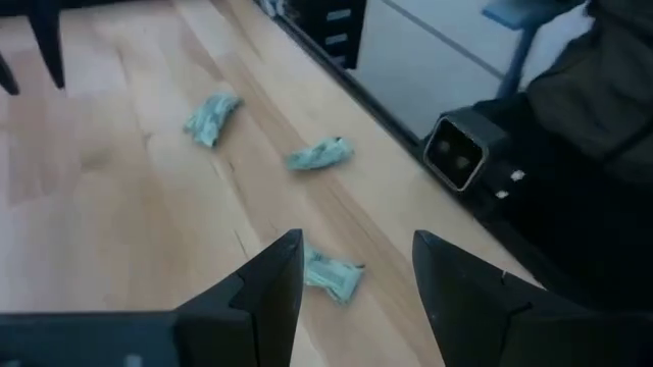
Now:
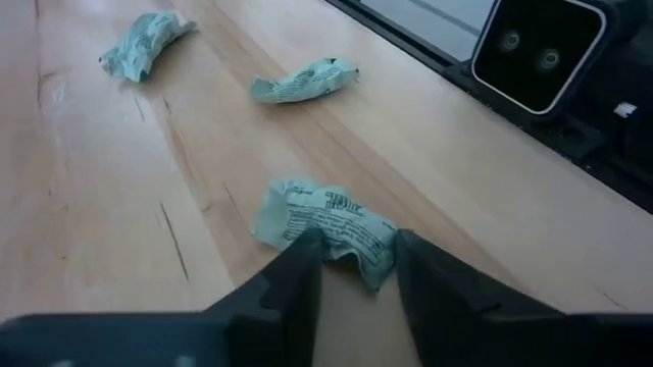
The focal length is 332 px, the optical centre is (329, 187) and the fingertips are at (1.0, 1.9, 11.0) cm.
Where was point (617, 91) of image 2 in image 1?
[498, 184]
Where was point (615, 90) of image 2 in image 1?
[497, 183]
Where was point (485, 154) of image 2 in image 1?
[428, 212]
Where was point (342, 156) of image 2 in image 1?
[341, 209]
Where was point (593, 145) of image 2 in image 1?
[488, 210]
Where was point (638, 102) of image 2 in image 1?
[507, 191]
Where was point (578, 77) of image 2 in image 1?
[476, 176]
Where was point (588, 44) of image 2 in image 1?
[479, 160]
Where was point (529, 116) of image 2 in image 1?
[455, 190]
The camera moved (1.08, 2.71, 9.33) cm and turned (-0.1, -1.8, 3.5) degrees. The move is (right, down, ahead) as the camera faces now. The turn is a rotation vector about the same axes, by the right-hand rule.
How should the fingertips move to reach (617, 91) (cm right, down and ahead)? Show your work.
In image 1: (498, 184)
Lens distortion: small
Corrected for the turn = (498, 184) rotated by (0.1, 1.8, -3.5) degrees = (511, 173)
Disparity in x = 511 - 617 = -106 px
Pixels from centre = 511 - 329 = 182 px
Depth = (focal length * move right - pixels from centre * move ahead) / disparity = (332 * 1.08 - 182 * 9.33) / (-106) = (358.56 - 1698.06) / (-106) = -1339.5 / (-106) = 12.6 cm
Right of the camera ≈ 11.1 cm
Down from the camera ≈ -3.7 cm
From the fingertips = (right, down, depth) - fingertips = (11.1, -3.7, 12.6) - (1.0, 1.9, 11.0) = (10.1, -5.6, 1.6) cm
Between the fingers? no
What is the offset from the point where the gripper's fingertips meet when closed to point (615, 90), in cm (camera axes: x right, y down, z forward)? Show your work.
In image 1: (497, 183)
Lens distortion: small
Corrected for the turn = (497, 183) rotated by (0.1, 1.8, -3.5) degrees = (510, 172)
Disparity in x = 510 - 615 = -105 px
Pixels from centre = 510 - 329 = 181 px
Depth = (focal length * move right - pixels from centre * move ahead) / disparity = (332 * 1.08 - 181 * 9.33) / (-105) = (358.56 - 1688.73) / (-105) = -1330.17 / (-105) = 12.7 cm
Right of the camera ≈ 11.1 cm
Down from the camera ≈ -3.8 cm
From the fingertips = (right, down, depth) - fingertips = (11.1, -3.8, 12.7) - (1.0, 1.9, 11.0) = (10.1, -5.7, 1.7) cm
Between the fingers? no
